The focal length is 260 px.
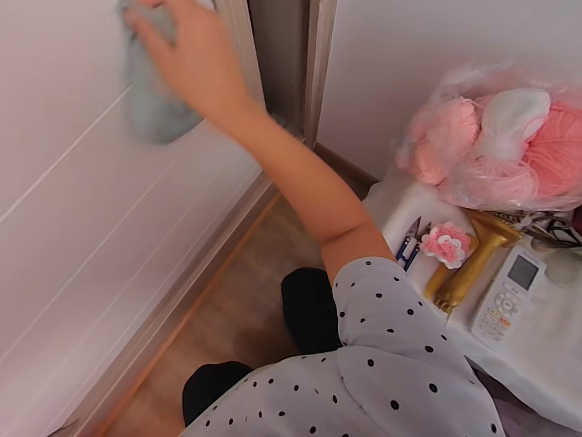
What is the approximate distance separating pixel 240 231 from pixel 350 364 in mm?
698

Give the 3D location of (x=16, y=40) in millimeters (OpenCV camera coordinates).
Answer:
(-194, -125, 182)

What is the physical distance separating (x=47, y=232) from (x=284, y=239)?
0.597 metres

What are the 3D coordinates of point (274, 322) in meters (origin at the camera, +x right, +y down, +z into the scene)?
(-0.053, 0.324, 0.799)

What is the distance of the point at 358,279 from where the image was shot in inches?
9.97

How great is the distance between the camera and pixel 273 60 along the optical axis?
0.577 meters

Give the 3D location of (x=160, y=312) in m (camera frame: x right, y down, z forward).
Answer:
(-0.333, 0.239, 0.654)

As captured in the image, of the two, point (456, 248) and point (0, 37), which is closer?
point (0, 37)

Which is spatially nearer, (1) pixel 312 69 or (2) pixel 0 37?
(2) pixel 0 37

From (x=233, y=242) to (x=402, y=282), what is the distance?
683 millimetres

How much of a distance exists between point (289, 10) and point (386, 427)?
0.576 m

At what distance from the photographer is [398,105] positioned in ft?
1.809

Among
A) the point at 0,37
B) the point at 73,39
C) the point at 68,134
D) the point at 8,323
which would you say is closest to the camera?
the point at 0,37

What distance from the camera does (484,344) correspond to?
362 mm

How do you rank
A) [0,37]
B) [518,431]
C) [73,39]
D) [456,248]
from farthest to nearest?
[518,431]
[456,248]
[73,39]
[0,37]

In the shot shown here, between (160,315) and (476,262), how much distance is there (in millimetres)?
694

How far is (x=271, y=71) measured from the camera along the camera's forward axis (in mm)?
610

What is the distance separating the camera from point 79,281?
0.354m

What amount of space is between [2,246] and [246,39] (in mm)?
352

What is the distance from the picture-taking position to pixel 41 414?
1.549 feet

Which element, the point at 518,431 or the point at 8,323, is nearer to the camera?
the point at 8,323

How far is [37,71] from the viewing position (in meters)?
0.199

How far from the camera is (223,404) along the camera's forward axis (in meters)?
0.272
